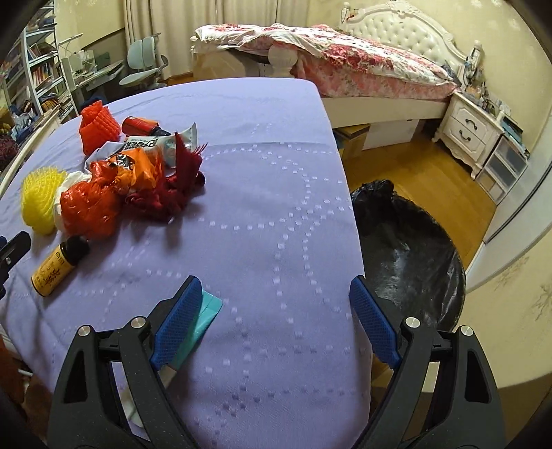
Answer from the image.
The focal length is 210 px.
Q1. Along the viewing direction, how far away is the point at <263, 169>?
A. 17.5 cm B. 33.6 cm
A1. A

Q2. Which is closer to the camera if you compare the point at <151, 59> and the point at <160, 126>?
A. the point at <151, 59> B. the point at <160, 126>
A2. B

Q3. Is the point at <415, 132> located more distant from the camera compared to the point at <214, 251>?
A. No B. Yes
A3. B

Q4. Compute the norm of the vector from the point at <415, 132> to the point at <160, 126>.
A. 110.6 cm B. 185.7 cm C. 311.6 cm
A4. B

